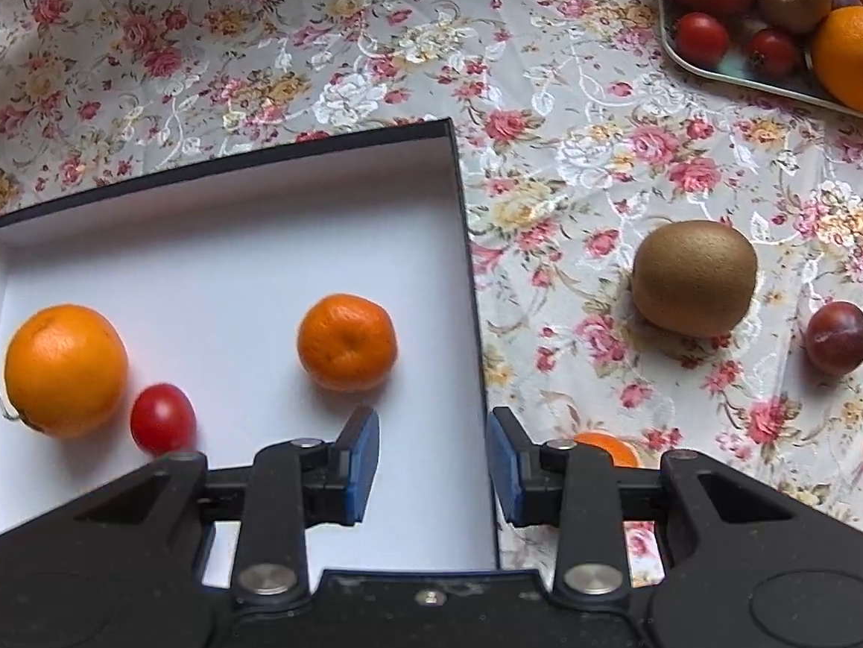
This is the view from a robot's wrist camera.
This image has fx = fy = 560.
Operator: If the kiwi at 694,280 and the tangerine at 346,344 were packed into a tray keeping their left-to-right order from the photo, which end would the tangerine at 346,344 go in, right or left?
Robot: Left
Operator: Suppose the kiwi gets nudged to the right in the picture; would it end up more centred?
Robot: No
